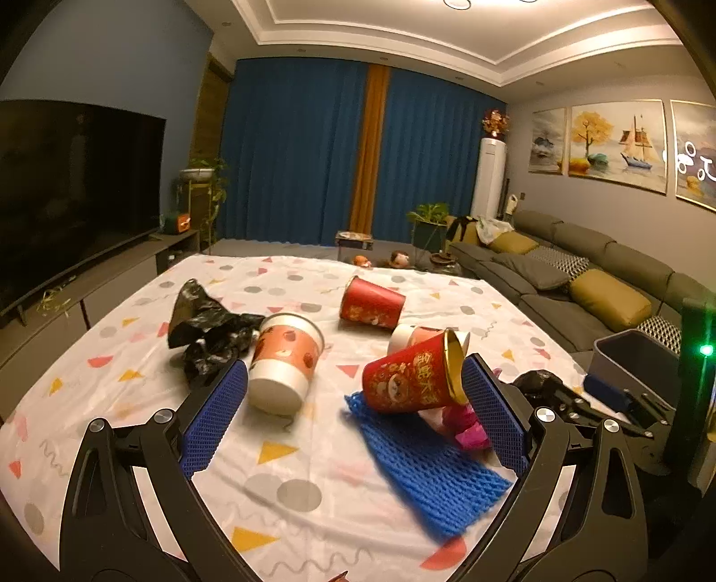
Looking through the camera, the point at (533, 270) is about 166.7 centimeters away.
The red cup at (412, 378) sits 19.4 centimeters from the camera.
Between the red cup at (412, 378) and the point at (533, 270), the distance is 193.5 centimeters.
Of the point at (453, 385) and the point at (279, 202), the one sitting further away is the point at (279, 202).
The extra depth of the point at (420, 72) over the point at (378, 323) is 217.0 centimeters.
